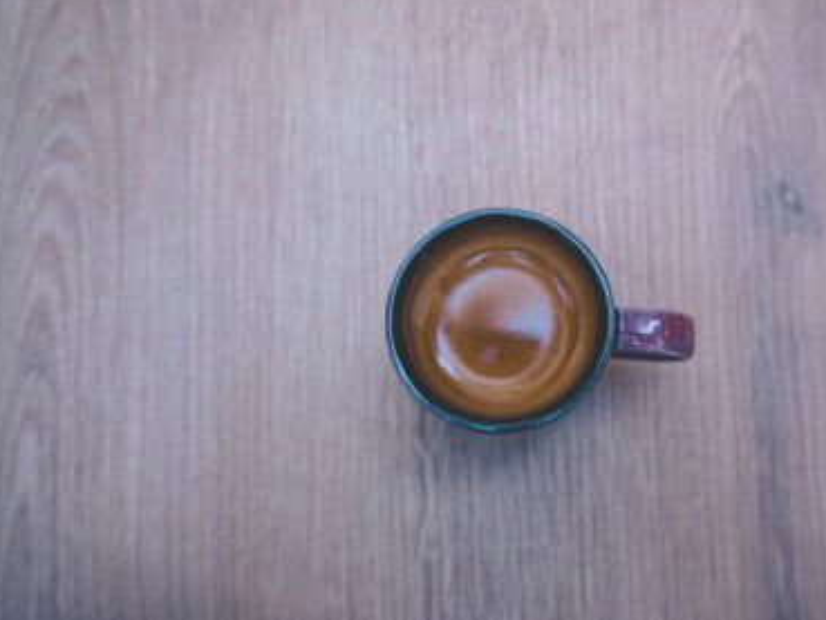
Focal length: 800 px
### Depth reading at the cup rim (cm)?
28.3 cm

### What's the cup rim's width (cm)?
8.1 cm

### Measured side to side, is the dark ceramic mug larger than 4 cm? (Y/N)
Y

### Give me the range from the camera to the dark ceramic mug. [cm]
32.9 cm

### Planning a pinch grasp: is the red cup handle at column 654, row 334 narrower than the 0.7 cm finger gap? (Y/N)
N

